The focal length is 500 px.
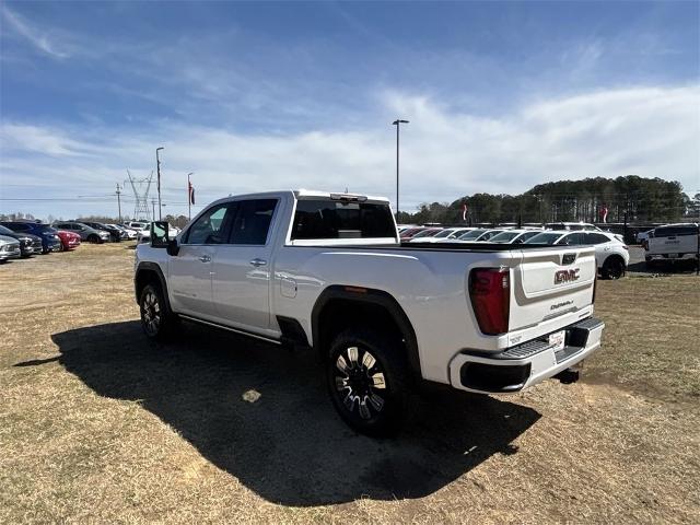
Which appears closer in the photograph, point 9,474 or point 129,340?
point 9,474

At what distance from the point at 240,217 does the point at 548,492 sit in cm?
379

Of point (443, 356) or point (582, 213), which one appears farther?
point (582, 213)

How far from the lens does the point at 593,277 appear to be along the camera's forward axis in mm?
4160

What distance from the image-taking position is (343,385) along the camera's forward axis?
4000mm

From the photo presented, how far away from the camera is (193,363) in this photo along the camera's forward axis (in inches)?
225

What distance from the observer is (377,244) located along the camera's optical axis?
5.68 metres

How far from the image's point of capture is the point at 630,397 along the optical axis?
15.4 ft

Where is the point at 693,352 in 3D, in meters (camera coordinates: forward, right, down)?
(6.00, 4.13, 1.08)

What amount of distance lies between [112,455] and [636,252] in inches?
1107

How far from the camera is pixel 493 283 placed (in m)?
3.05

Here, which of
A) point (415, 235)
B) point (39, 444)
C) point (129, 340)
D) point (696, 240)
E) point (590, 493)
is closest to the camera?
point (590, 493)

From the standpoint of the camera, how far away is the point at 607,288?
39.9 feet

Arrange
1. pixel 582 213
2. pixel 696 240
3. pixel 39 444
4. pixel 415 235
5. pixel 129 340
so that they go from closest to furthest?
pixel 39 444 < pixel 129 340 < pixel 696 240 < pixel 415 235 < pixel 582 213

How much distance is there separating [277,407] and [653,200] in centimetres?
4407

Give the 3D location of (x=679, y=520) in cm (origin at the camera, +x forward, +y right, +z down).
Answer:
(285, 188, 147)

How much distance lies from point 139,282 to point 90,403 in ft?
9.05

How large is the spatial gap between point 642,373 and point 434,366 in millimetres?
3244

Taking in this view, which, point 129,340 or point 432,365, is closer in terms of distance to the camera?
point 432,365

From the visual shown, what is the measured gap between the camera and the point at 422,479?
329 cm

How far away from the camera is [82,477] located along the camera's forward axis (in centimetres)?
329

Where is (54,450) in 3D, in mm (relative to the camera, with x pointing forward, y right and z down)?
(3656, -2163, 1371)

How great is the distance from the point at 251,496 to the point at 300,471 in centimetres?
41
